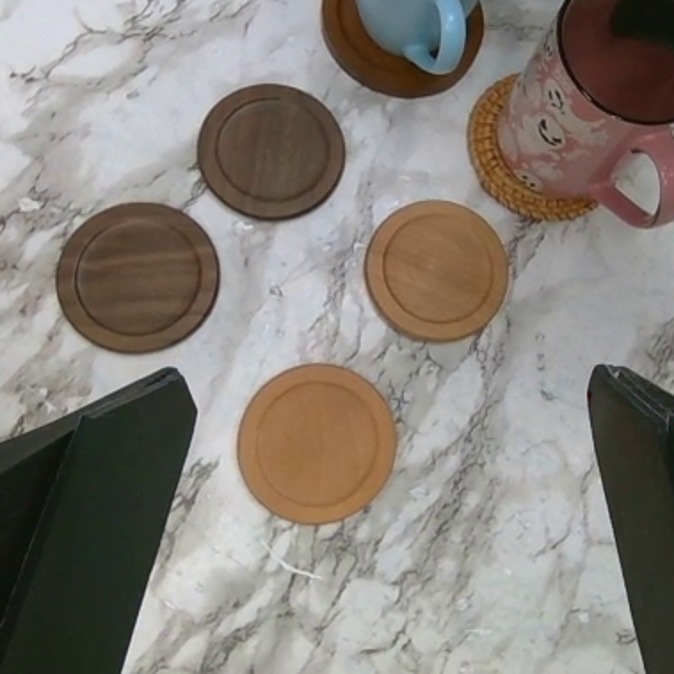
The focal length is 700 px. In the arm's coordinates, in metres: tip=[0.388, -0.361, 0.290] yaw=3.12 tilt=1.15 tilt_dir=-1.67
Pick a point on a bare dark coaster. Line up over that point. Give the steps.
Bare dark coaster: pixel (271, 144)
Where the gripper would land: (326, 447)
Error right in the image ≈ -0.040 m
Error up in the image ≈ 0.182 m
Image right, in the arm's axes = (cos(yaw), sin(yaw)) = (cos(3.12), sin(3.12)) = (-1.000, 0.022)
Image up, in the arm's axes = (-sin(yaw), cos(yaw)) = (-0.022, -1.000)
Move = error right × image right + error up × image up = -0.040 × (-1.000, 0.022) + 0.182 × (-0.022, -1.000) = (0.036, -0.183) m
New position = tip + move = (0.388, -0.361) + (0.036, -0.183) = (0.424, -0.544) m
Distance to move = √(0.036² + (-0.183)²) = 0.187 m
Lined up already (within 0.02 m)? 0.187 ≥ 0.02, so no
